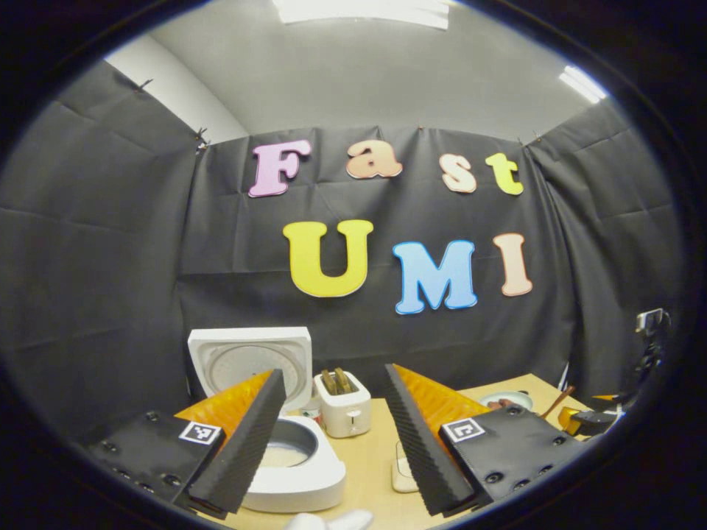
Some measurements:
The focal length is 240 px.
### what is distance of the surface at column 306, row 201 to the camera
101.8 cm

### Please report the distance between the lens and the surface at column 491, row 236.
99.9 cm

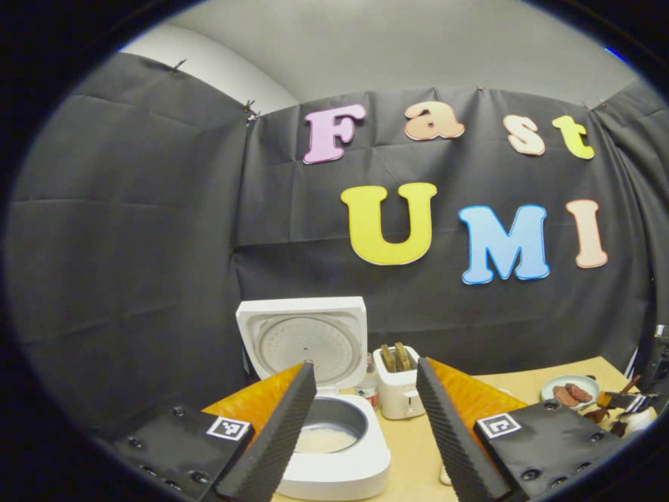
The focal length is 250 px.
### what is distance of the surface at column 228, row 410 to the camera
8.0 cm

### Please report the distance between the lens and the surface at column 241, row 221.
113.6 cm

